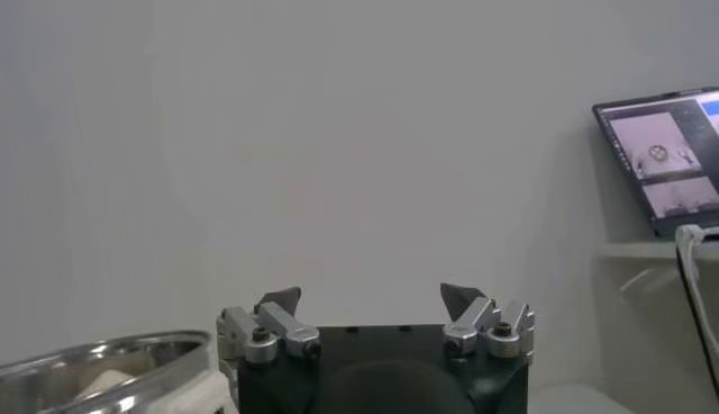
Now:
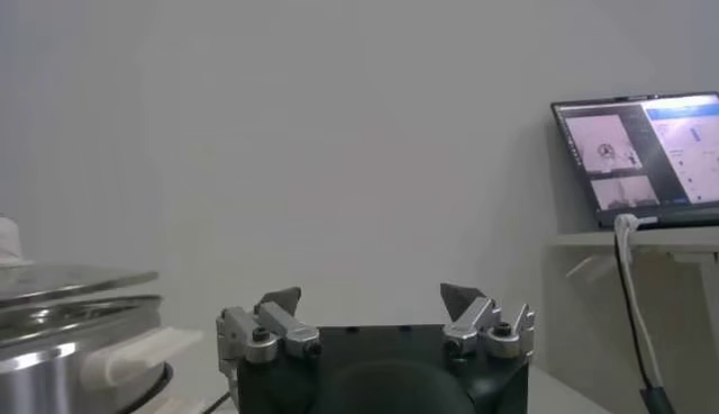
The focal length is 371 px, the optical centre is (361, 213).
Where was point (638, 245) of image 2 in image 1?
[705, 260]
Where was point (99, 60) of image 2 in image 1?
[137, 96]
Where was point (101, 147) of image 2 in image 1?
[142, 180]
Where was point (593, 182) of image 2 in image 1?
[645, 188]
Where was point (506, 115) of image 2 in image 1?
[543, 121]
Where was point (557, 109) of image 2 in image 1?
[600, 111]
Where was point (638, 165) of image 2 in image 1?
[696, 166]
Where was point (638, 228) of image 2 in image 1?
[704, 240]
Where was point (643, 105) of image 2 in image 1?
[697, 99]
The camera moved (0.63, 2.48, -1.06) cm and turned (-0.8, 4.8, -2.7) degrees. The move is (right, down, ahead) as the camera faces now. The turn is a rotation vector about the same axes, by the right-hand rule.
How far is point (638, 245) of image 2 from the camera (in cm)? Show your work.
In image 1: (705, 260)
Lens distortion: small
Corrected for the turn = (705, 260) rotated by (0.8, -4.8, 2.7) degrees = (648, 266)
Disparity in y = 266 - 245 = 21 px
Pixels from centre = 266 - 213 = 53 px
Depth = (focal length * move down - pixels from centre * move ahead) / disparity = (371 * 2.48 - 53 * (-1.06)) / 21 = (920.08 - (-56.18)) / 21 = 976.26 / 21 = 46.5 cm
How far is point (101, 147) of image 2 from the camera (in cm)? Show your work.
In image 1: (142, 180)
Lens distortion: small
Corrected for the turn = (142, 180) rotated by (0.8, -4.8, 2.7) degrees = (99, 161)
Disparity in y = 161 - 147 = 14 px
Pixels from centre = 161 - 213 = -52 px
Depth = (focal length * move down - pixels from centre * move ahead) / disparity = (371 * 2.48 - (-52) * (-1.06)) / 14 = (920.08 - 55.12) / 14 = 864.96 / 14 = 61.8 cm
